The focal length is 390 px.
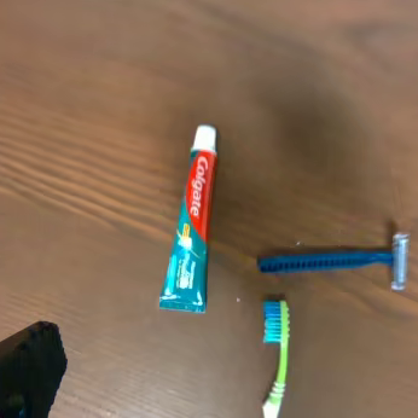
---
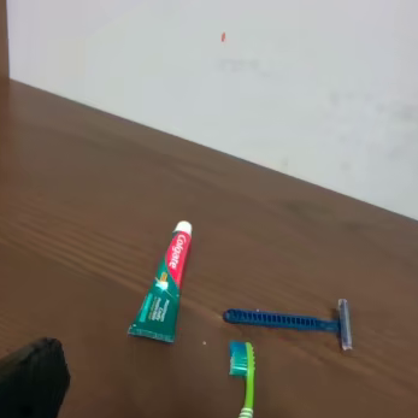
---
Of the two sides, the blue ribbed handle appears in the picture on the right.
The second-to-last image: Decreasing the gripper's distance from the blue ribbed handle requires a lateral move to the right.
